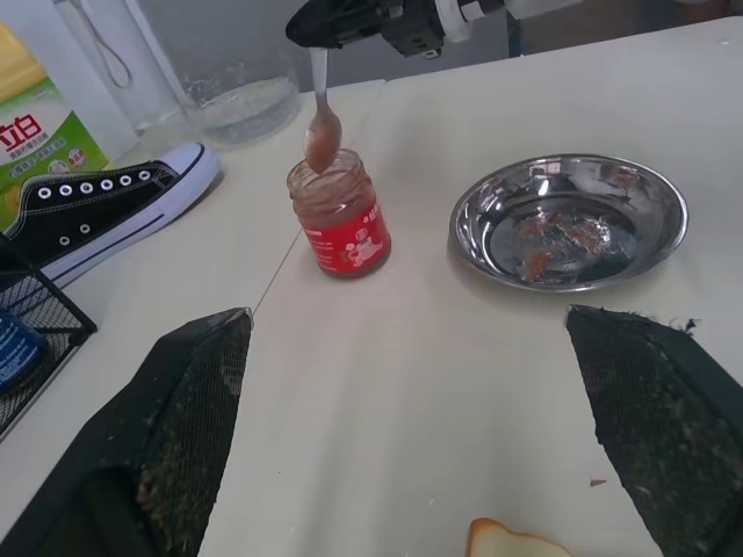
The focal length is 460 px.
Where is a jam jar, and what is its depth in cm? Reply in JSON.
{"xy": [337, 208], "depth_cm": 30.1}
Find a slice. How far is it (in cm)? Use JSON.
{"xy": [491, 540], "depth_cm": 18.6}
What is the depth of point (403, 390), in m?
0.27
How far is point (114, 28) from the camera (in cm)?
52.9
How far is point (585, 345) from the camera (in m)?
0.10
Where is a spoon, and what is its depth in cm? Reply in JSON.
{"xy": [323, 136], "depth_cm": 28.2}
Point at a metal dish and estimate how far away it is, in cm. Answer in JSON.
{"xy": [558, 223], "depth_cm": 31.8}
